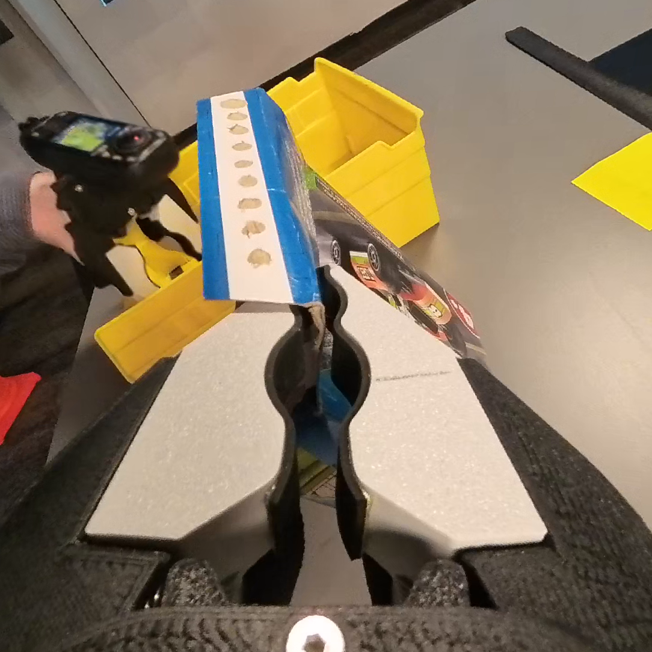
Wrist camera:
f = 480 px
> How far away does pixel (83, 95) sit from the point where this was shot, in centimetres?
It's roughly 241.6 cm from the lens.
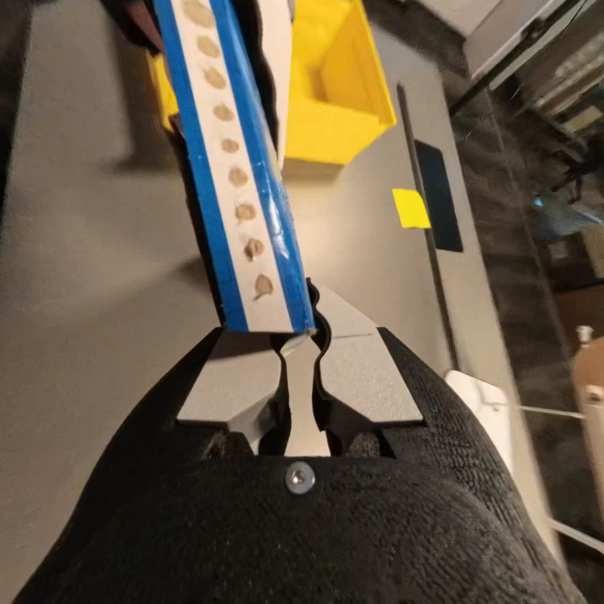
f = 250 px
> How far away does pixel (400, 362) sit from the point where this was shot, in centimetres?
It's roughly 8.1 cm from the lens.
